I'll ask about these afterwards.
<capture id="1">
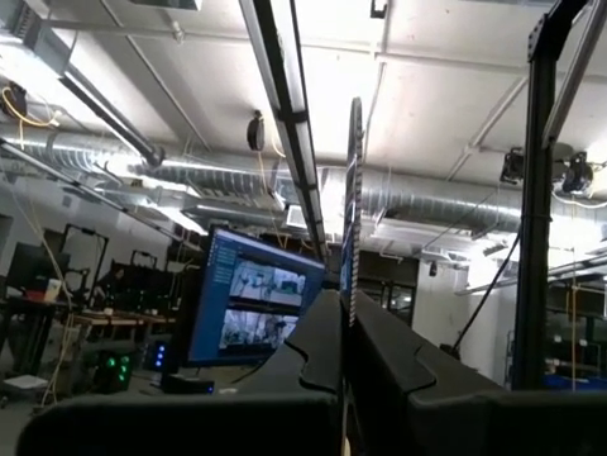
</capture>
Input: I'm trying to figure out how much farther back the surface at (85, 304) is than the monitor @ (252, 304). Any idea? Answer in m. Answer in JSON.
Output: {"value_m": 3.43}
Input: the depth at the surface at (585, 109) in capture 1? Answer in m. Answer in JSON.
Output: {"value_m": 2.91}
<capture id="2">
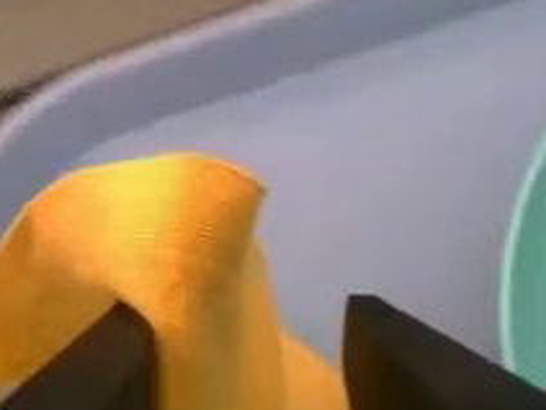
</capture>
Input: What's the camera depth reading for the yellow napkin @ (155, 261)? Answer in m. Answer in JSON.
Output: {"value_m": 0.10}
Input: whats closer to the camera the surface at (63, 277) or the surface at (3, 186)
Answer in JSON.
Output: {"value": "surface at (63, 277)"}
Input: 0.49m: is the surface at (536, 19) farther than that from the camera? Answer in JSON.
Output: {"value": false}
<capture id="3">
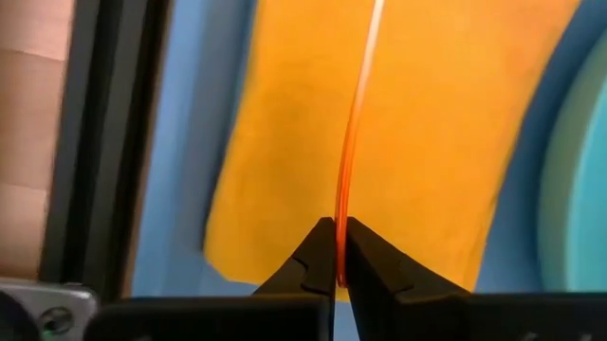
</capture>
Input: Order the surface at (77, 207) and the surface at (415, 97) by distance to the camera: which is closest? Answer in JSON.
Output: {"value": "surface at (77, 207)"}
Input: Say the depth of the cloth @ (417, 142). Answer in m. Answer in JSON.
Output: {"value_m": 0.12}
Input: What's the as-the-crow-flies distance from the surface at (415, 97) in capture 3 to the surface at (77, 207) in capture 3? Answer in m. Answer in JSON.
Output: {"value_m": 0.12}
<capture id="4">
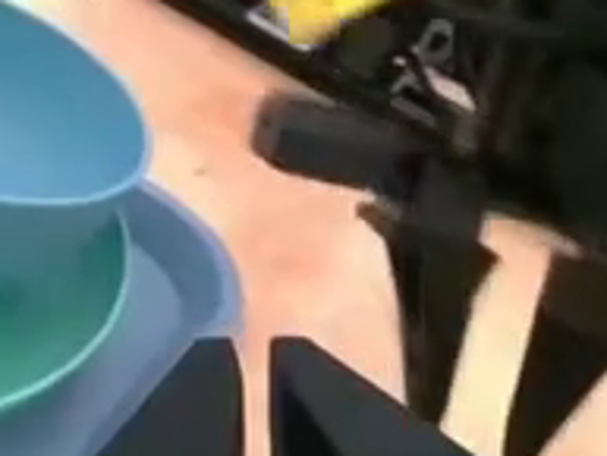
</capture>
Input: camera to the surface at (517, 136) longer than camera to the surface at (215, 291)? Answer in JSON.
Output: {"value": false}
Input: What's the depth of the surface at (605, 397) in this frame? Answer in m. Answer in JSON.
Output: {"value_m": 0.56}
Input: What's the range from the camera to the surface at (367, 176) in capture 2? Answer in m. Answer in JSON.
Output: {"value_m": 0.27}
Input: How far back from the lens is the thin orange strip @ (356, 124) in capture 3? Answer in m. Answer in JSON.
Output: {"value_m": 0.11}
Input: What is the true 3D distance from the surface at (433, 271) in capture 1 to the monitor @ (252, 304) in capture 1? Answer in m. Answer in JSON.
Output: {"value_m": 4.17}
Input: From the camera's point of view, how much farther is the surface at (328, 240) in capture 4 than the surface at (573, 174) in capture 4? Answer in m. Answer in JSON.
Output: {"value_m": 0.26}
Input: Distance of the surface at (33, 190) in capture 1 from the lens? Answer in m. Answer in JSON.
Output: {"value_m": 5.20}
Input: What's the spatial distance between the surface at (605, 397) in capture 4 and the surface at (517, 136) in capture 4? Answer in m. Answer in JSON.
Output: {"value_m": 0.30}
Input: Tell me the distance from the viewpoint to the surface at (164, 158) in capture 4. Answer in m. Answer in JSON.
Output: {"value_m": 0.54}
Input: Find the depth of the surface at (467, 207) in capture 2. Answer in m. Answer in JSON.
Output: {"value_m": 0.25}
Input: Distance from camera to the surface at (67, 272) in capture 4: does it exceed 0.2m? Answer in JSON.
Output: {"value": true}
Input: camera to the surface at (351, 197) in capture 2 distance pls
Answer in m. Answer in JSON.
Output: {"value_m": 0.26}
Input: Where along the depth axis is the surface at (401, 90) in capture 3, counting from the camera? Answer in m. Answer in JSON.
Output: {"value_m": 0.11}
